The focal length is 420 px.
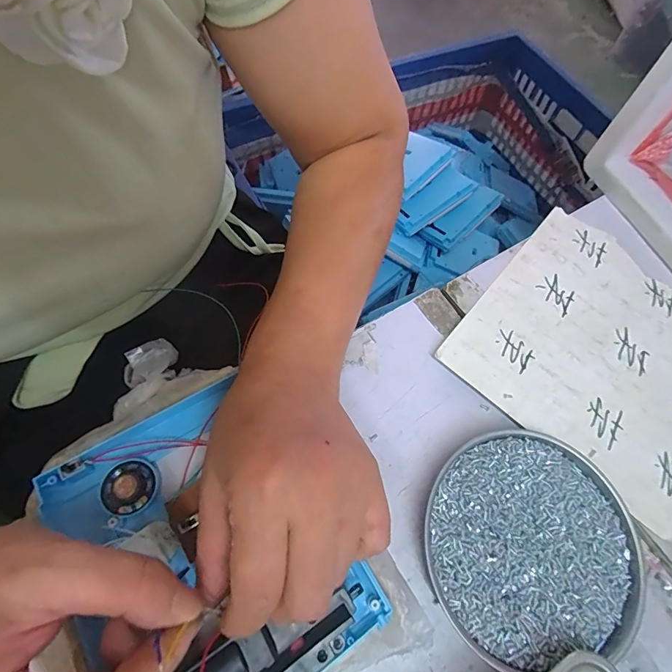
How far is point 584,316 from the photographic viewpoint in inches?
13.90

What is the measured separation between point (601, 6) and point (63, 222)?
267.6cm

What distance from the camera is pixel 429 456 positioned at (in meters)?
0.299

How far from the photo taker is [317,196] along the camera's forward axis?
291 millimetres

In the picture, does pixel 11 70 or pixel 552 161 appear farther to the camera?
pixel 552 161

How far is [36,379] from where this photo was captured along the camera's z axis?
32.3 centimetres

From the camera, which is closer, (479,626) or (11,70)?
(11,70)

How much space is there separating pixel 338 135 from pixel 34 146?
173 millimetres

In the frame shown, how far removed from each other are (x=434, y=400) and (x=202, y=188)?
0.221 metres

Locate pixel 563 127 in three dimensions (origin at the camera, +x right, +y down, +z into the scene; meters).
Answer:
(0.554, -0.506, 0.971)

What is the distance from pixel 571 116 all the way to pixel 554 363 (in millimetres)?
900

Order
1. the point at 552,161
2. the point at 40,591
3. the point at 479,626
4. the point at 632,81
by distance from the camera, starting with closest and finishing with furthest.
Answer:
the point at 40,591 < the point at 479,626 < the point at 552,161 < the point at 632,81

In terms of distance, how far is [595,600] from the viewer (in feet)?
0.833

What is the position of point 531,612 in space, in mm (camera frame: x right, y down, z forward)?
(118, 165, 251)

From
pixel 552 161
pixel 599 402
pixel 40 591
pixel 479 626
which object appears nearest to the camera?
pixel 40 591

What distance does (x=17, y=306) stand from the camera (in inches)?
8.62

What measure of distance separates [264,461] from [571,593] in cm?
21.9

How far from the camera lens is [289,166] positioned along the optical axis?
33.40 inches

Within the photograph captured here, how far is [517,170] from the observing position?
1.150m

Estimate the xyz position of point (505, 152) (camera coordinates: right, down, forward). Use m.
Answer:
(0.491, -0.533, 1.167)

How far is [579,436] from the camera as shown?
0.307 metres

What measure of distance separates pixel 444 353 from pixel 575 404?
10.8cm

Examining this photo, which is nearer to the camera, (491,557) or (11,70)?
(11,70)
